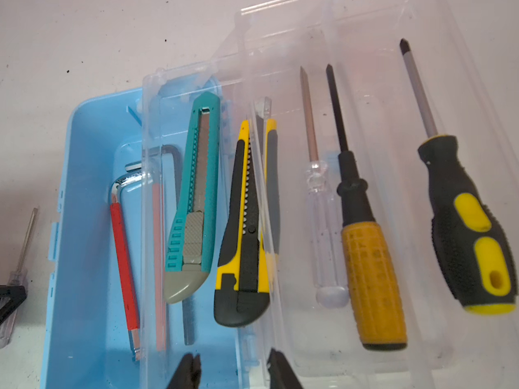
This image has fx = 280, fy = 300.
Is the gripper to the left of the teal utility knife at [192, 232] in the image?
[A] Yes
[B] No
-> B
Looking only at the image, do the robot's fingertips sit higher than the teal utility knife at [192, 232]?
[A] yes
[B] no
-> B
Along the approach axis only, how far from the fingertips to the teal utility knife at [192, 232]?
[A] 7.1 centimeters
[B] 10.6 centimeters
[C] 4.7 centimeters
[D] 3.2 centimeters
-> B
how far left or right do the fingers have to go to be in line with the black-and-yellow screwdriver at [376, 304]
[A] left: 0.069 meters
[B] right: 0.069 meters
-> B
